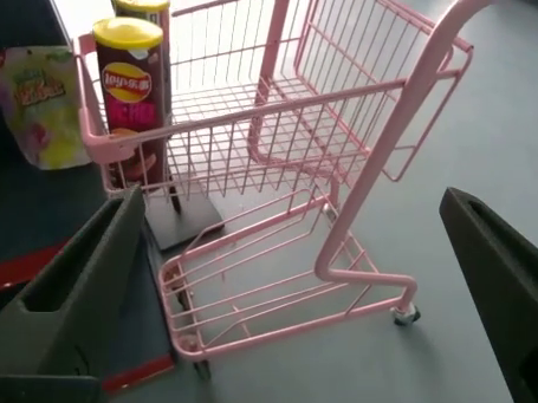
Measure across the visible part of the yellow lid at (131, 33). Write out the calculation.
Physical size ≈ 6.7 cm
Edge pixels: (92, 33), (162, 33)
Apparent size = 162 − 92 = 70 px
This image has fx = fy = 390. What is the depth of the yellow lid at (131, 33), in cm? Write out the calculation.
Depth = focal length × physical size ÷ apparent size = 390 × 6.7 ÷ 70 = 37.3 cm
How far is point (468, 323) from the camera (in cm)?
110.3
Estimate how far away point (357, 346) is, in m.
1.057
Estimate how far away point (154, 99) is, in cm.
43.0
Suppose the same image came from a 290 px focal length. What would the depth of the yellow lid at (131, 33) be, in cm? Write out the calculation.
Depth = focal length × physical size ÷ apparent size = 290 × 6.7 ÷ 70 = 27.8 cm
